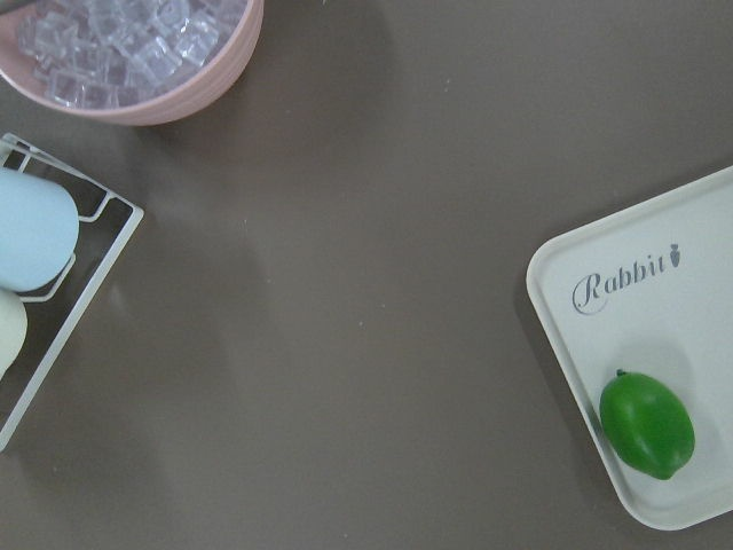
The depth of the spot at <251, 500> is 39.9 cm.
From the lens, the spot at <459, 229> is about 40.3 cm away.
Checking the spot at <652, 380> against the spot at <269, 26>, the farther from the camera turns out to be the spot at <269, 26>.
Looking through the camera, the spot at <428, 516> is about 38.9 cm away.
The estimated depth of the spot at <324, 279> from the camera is 40.8 cm.
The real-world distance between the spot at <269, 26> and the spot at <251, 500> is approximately 36.9 cm.
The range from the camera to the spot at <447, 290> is 40.0 cm.
